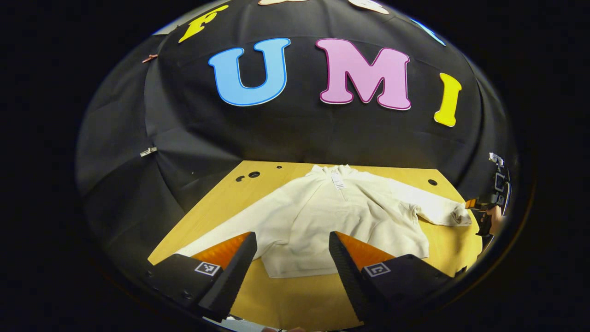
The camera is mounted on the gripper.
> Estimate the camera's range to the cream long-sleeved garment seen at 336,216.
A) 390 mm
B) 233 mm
A)
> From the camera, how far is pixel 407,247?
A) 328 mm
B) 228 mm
B)
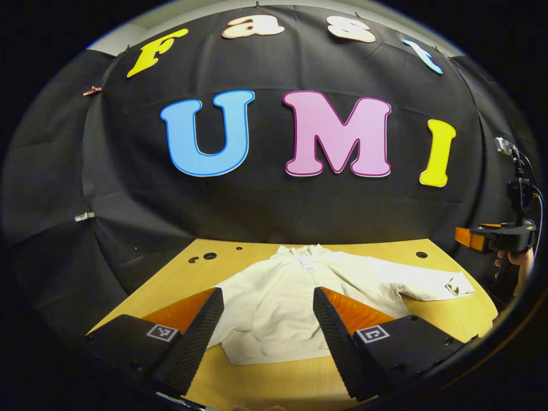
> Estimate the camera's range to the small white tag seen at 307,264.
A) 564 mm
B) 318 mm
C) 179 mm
A)
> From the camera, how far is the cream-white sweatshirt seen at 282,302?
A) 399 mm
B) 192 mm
A)
